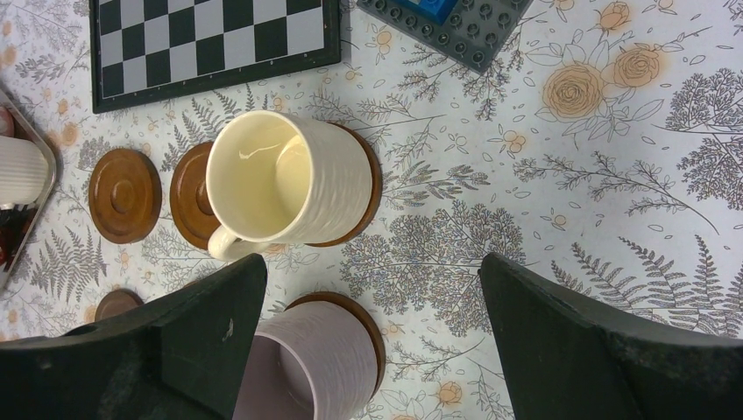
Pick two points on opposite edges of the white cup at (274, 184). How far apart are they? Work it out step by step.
Actual span ≈ 12.2 cm
Edges: (206, 187), (371, 180)
Apparent span = √((371 - 206)² + (187 - 180)²) = 165 px
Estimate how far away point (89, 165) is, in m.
0.464
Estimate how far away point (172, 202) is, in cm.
39.7
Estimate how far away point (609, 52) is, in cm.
26.1
